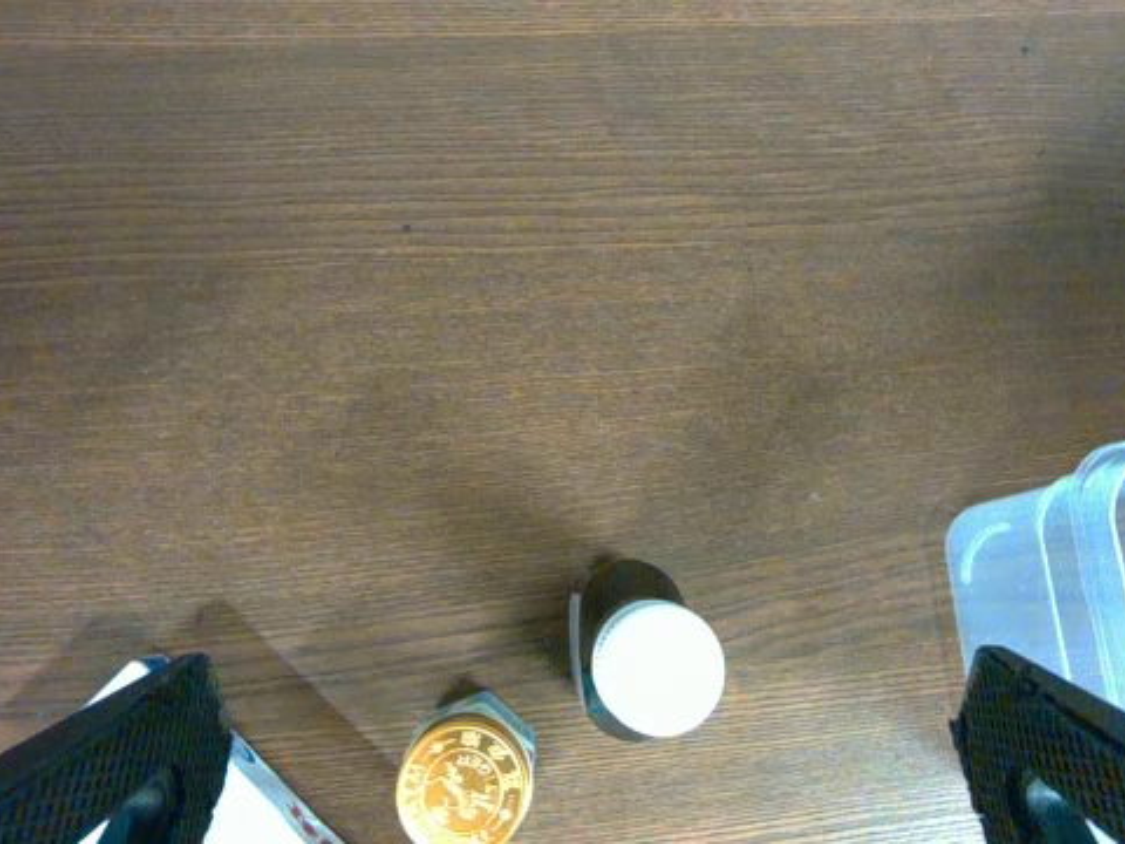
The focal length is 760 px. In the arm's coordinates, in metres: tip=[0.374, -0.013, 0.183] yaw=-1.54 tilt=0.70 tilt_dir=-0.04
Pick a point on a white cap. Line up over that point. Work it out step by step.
White cap: at (657, 652)
Spot straight below the gripper: (563, 637)
Gap right in the image ≈ 0.020 m
Gap up in the image ≈ 0.000 m
Image right, in the arm's axes = (cos(yaw), sin(yaw)) = (cos(-1.54), sin(-1.54)) = (0.031, -1.000)
Image up, in the arm's axes = (-sin(yaw), cos(yaw)) = (1.000, 0.031)
Move = gap right × image right + gap up × image up = 0.020 × (0.031, -1.000) + 0.000 × (1.000, 0.031) = (0.001, -0.020) m
Goal = tip + move = (0.374, -0.013) + (0.001, -0.020) = (0.375, -0.033) m
Length of the move = √(0.001² + (-0.020)²) = 0.02002 m
Lined up to begin with (within 0.02 m)? 0.02002 ≥ 0.02, so no
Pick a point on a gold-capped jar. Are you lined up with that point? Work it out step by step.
Gold-capped jar: at (465, 788)
Spot straight below the gripper: (563, 637)
Gap right in the image ≈ -0.028 m
Gap up in the image ≈ -0.041 m
Image right, in the arm's axes = (cos(yaw), sin(yaw)) = (cos(-1.54), sin(-1.54)) = (0.031, -1.000)
Image up, in the arm's axes = (-sin(yaw), cos(yaw)) = (1.000, 0.031)
Move = gap right × image right + gap up × image up = -0.028 × (0.031, -1.000) + (-0.041) × (1.000, 0.031) = (-0.042, 0.027) m
Goal = tip + move = (0.374, -0.013) + (-0.042, 0.027) = (0.332, 0.014) m
Length of the move = √((-0.042)² + 0.027²) = 0.050 m
Lined up (within 0.02 m)? 0.050 ≥ 0.02, so no
